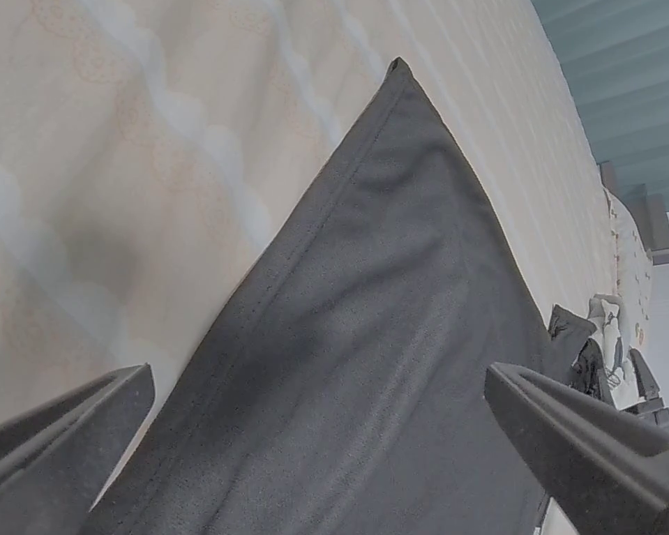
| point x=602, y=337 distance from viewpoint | 0.63 m |
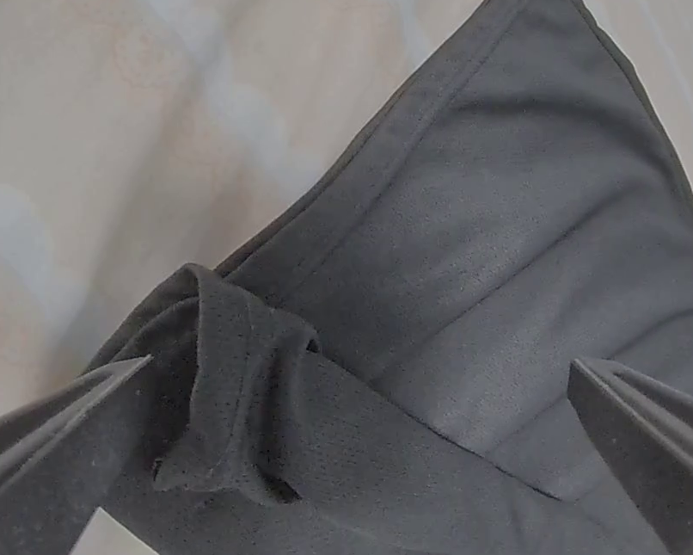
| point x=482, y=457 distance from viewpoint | 0.18 m |
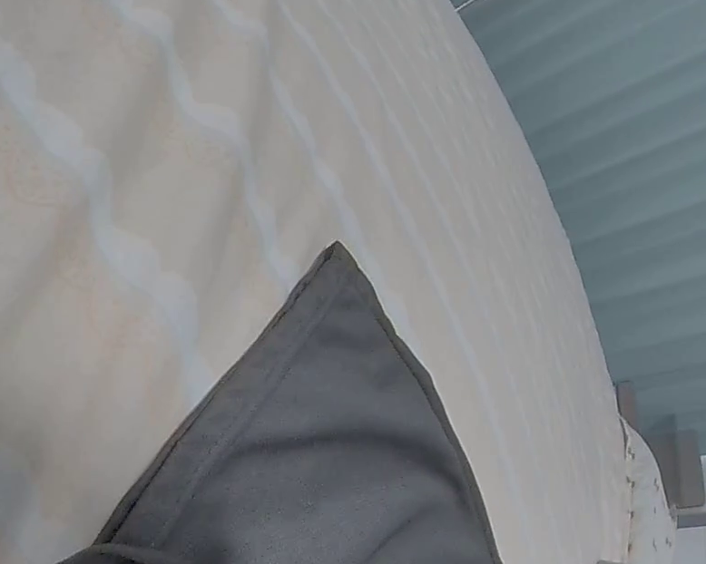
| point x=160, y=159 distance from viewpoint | 0.17 m |
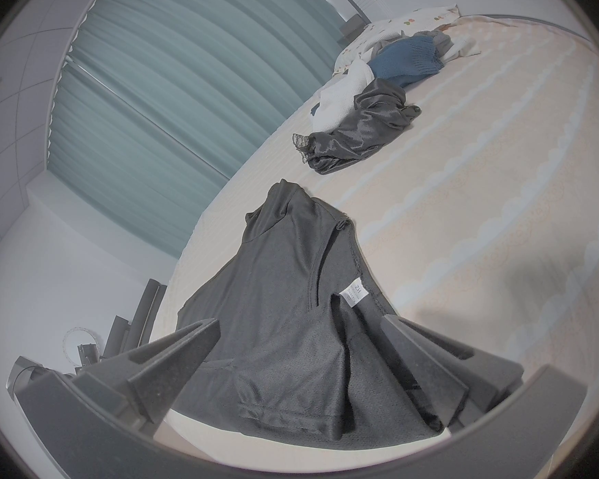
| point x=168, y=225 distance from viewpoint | 1.94 m |
